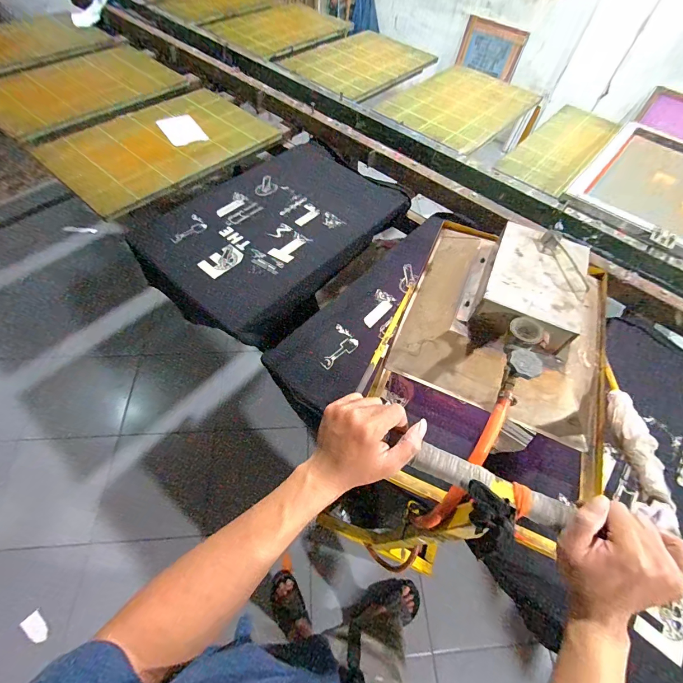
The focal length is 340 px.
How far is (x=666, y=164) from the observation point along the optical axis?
1.098m

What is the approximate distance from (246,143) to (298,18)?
1.106 m

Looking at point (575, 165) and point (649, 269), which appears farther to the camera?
point (575, 165)

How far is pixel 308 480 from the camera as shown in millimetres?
378

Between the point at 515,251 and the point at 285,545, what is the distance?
0.562m

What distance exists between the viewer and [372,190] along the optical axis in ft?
3.348

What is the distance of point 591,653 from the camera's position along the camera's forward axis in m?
0.332

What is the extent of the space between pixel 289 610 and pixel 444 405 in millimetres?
1071

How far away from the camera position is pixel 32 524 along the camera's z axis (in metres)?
1.418

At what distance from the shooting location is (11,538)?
1.375m

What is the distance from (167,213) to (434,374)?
31.39 inches

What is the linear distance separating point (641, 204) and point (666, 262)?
352mm

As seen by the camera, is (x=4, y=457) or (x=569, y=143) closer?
(x=569, y=143)

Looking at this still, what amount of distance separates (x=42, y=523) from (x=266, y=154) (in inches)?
67.46

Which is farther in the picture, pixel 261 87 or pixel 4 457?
pixel 4 457

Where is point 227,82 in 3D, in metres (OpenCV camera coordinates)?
(-0.450, -1.019, 1.352)

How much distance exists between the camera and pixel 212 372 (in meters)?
1.679

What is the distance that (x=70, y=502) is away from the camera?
145.4 cm

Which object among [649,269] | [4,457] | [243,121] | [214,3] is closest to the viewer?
[649,269]

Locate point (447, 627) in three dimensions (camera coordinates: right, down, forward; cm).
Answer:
(35.5, 96.3, 115.6)

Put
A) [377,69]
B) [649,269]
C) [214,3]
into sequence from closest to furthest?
[649,269], [377,69], [214,3]

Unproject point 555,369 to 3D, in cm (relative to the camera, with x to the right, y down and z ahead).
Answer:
(34.7, 4.6, 55.7)

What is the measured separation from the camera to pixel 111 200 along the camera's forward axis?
0.959m
